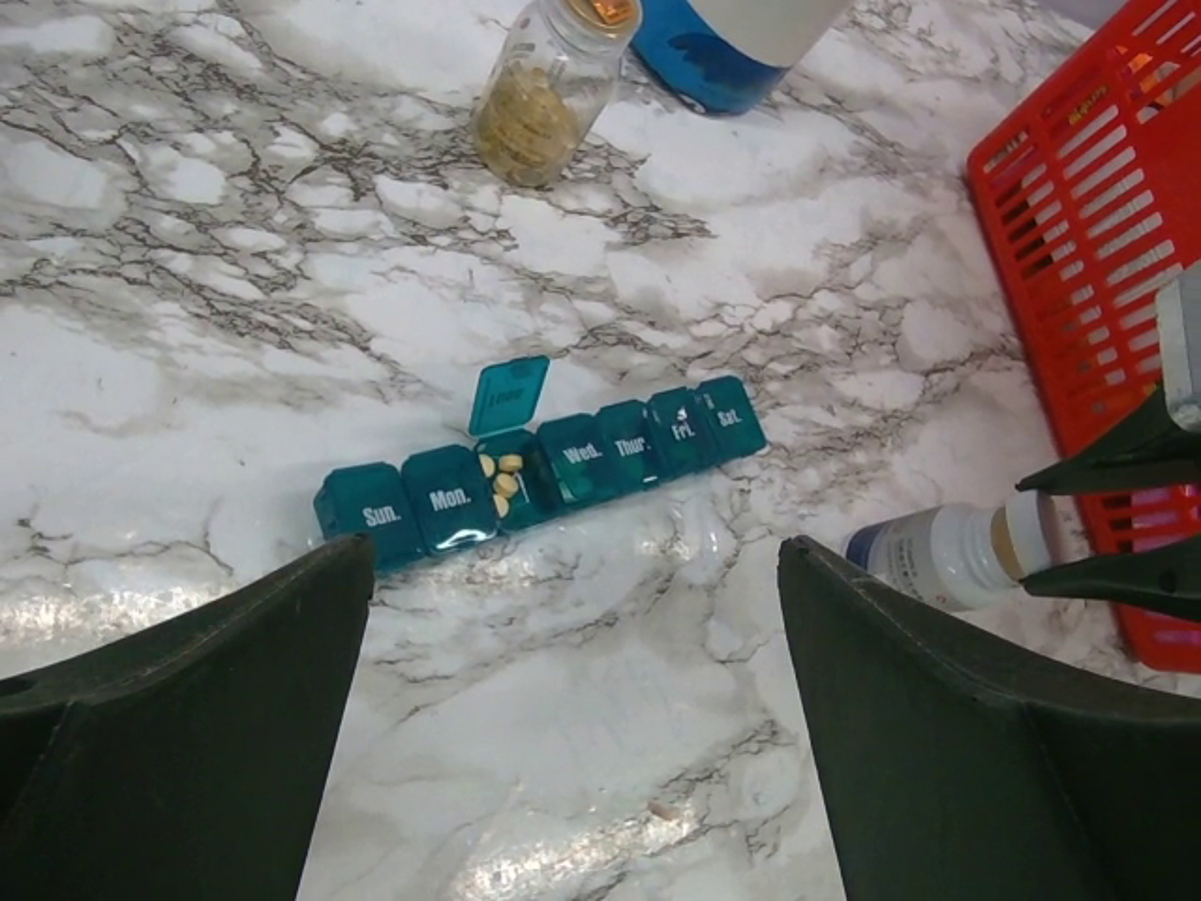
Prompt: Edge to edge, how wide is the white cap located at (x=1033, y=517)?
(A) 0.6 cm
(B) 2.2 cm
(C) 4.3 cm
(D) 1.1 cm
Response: B

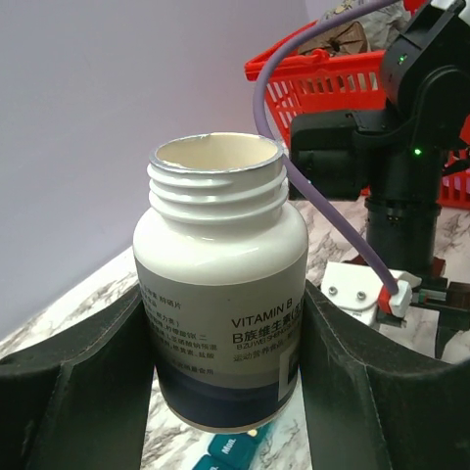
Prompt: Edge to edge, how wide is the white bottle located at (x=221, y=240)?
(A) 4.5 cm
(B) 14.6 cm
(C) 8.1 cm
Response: A

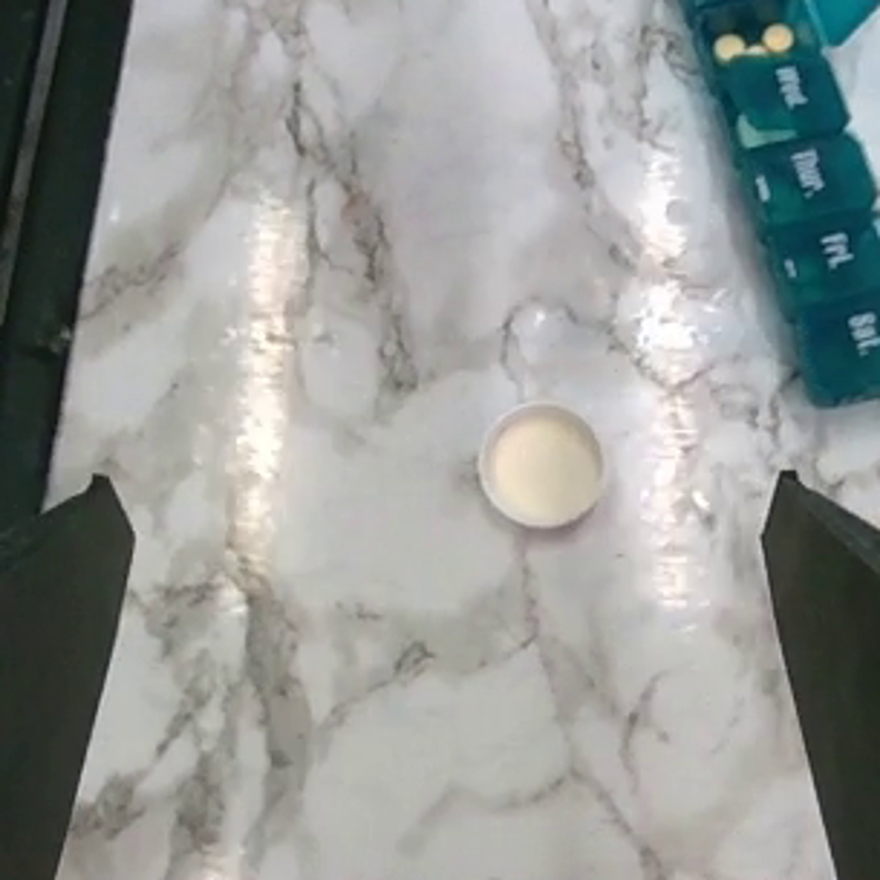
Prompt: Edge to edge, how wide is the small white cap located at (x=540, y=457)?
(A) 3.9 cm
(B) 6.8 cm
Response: A

